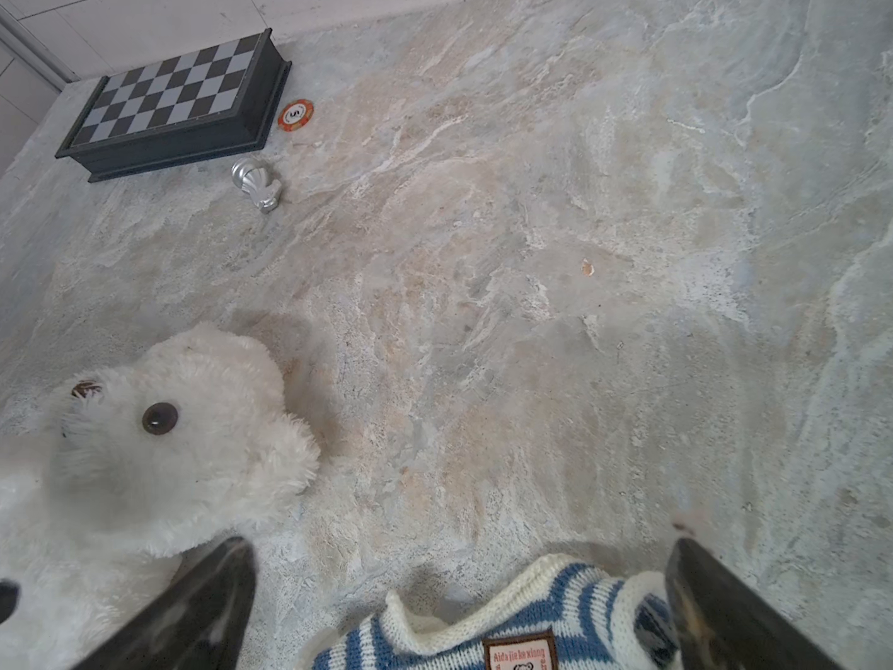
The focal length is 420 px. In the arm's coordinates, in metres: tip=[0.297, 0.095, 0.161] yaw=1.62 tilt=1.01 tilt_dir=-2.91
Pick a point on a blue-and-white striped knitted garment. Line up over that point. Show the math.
Blue-and-white striped knitted garment: at (605, 616)
Spot straight below the gripper: (526, 570)
Offset right in the image ≈ 0.034 m
Offset up in the image ≈ -0.016 m
Image right, in the arm's axes = (cos(yaw), sin(yaw)) = (cos(1.62), sin(1.62)) = (-0.049, 0.999)
Image up, in the arm's axes = (-sin(yaw), cos(yaw)) = (-0.999, -0.049)
Move = offset right × image right + offset up × image up = 0.034 × (-0.049, 0.999) + (-0.016) × (-0.999, -0.049) = (0.014, 0.035) m
New position = tip + move = (0.297, 0.095) + (0.014, 0.035) = (0.311, 0.130) m
Length of the move = √(0.014² + 0.035²) = 0.038 m
Lined up to begin with (within 0.02 m)? 0.038 ≥ 0.02, so no
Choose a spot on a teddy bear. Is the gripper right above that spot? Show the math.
Teddy bear: at (168, 453)
Spot straight below the gripper: (526, 570)
Offset right in the image ≈ -0.171 m
Offset up in the image ≈ 0.052 m
Image right, in the arm's axes = (cos(yaw), sin(yaw)) = (cos(1.62), sin(1.62)) = (-0.049, 0.999)
Image up, in the arm's axes = (-sin(yaw), cos(yaw)) = (-0.999, -0.049)
Move = offset right × image right + offset up × image up = -0.171 × (-0.049, 0.999) + 0.052 × (-0.999, -0.049) = (-0.044, -0.173) m
New position = tip + move = (0.297, 0.095) + (-0.044, -0.173) = (0.253, -0.078) m
Length of the move = √((-0.044)² + (-0.173)²) = 0.179 m
Lined up (within 0.02 m)? 0.179 ≥ 0.02, so no
